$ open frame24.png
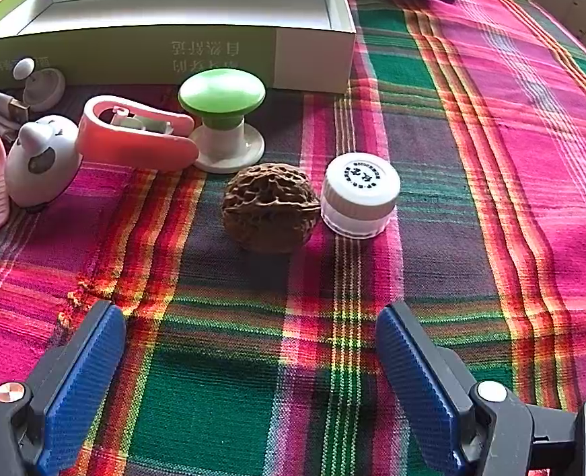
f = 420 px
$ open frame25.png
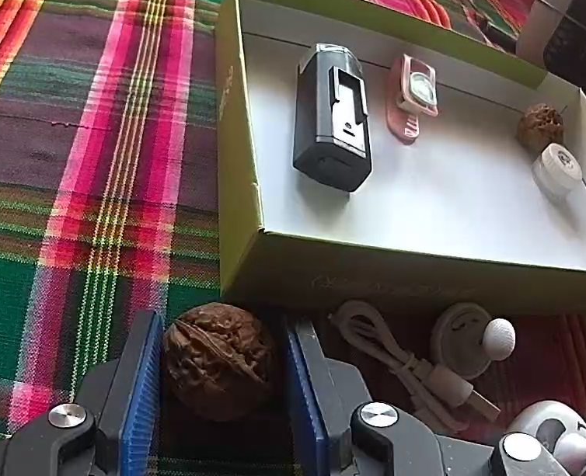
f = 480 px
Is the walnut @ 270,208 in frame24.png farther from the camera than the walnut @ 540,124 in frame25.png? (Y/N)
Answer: N.
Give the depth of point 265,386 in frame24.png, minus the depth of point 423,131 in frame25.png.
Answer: -112 mm.
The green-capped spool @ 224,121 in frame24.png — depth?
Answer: ~150 mm.
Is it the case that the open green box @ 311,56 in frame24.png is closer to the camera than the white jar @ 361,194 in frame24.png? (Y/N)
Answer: N.
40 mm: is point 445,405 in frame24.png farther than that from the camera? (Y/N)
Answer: Y.
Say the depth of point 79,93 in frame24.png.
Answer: ~190 mm.
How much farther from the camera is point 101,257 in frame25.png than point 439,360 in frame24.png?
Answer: 46 mm.
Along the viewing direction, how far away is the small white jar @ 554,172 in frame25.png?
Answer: ~229 mm.
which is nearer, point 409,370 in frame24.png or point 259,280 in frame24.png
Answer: Point 409,370 in frame24.png.
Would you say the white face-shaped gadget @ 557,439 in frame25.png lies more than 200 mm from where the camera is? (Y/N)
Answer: N.
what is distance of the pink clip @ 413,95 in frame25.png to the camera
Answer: ~200 mm.
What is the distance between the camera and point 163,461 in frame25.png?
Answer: ~109 mm.
